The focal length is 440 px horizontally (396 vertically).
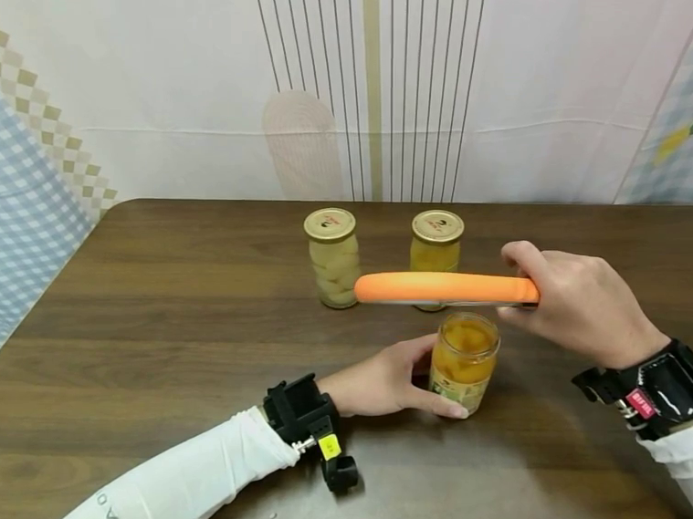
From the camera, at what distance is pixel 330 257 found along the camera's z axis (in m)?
0.492

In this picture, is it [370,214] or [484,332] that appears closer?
[484,332]

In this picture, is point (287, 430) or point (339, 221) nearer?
point (287, 430)

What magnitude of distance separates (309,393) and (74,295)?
391mm

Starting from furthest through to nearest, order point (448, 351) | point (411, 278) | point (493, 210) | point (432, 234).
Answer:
point (493, 210) → point (432, 234) → point (448, 351) → point (411, 278)

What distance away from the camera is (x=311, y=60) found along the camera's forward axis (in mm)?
522

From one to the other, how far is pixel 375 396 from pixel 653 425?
8.87 inches

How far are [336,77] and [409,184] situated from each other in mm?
212

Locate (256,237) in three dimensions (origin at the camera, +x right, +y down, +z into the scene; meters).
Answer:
(-0.134, -0.036, 0.671)

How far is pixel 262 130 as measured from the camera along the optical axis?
61.2 centimetres

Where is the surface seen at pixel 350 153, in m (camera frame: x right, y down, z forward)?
(0.006, -0.170, 0.633)

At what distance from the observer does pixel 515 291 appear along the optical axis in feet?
1.036

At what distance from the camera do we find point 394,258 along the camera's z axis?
59.9cm

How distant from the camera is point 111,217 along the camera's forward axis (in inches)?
28.38

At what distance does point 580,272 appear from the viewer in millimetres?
314

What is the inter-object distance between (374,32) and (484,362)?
0.411 metres

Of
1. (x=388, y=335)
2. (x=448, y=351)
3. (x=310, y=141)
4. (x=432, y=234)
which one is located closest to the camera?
(x=448, y=351)

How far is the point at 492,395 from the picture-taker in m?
0.454

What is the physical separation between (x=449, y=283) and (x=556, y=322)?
102mm

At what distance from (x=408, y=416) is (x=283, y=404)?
0.477ft

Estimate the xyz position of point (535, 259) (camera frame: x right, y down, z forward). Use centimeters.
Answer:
(14.3, 0.0, 31.8)

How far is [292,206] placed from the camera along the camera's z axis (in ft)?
2.391

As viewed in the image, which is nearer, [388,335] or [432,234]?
[432,234]
